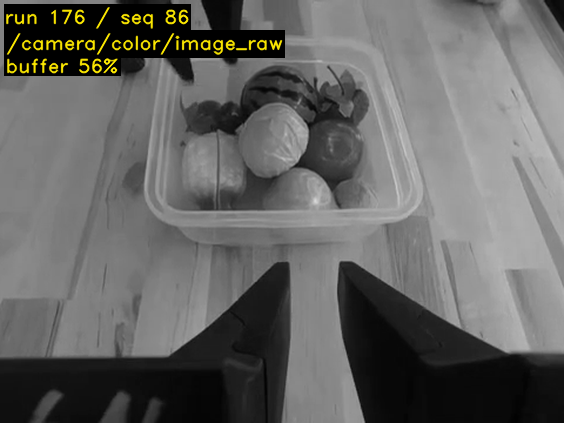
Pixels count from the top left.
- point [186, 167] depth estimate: 270 mm.
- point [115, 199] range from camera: 296 mm.
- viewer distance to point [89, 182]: 301 mm.
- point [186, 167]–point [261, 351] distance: 226 mm.
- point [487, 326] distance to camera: 272 mm.
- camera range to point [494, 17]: 498 mm.
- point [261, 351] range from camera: 60 mm.
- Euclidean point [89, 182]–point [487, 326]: 318 mm.
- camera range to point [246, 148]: 263 mm.
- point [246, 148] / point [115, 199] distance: 114 mm.
